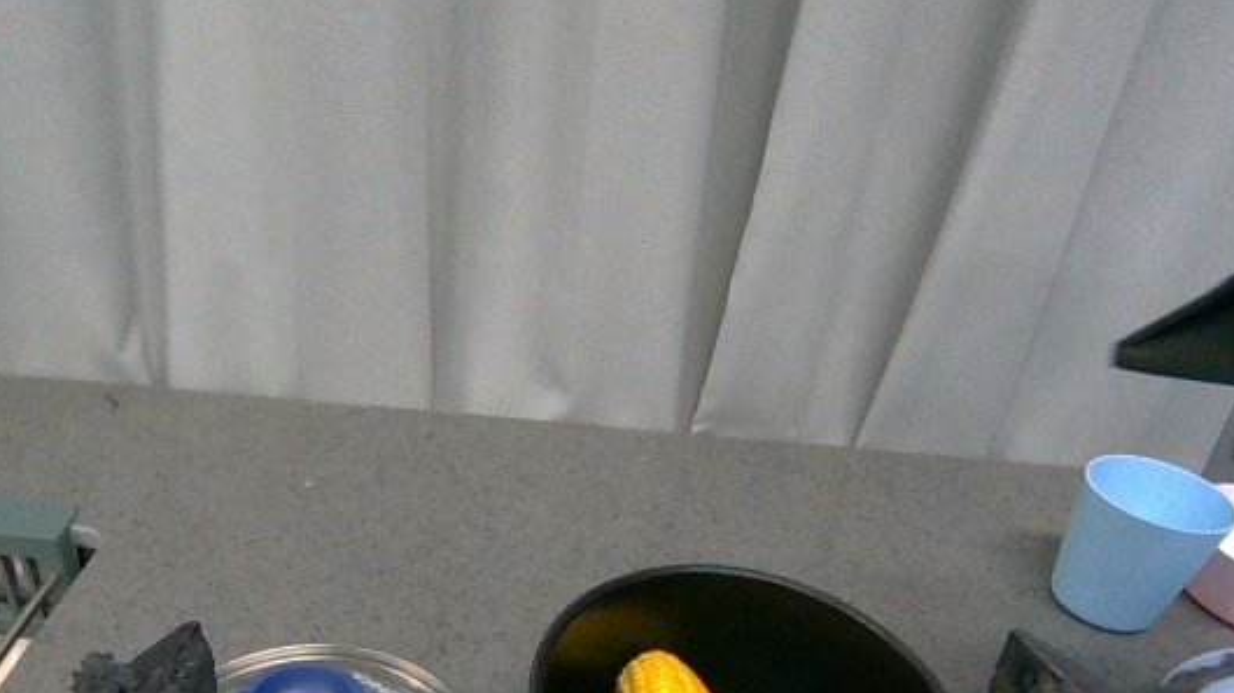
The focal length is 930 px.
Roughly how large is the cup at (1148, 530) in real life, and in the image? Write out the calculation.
Real size: about 10.3 cm
Edges: (1116, 630), (1170, 466)
Apparent size = sqrt((1170 - 1116)^2 + (630 - 466)^2) = 173 px
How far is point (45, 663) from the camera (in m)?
0.480
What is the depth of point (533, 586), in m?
0.549
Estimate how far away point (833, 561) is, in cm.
59.3
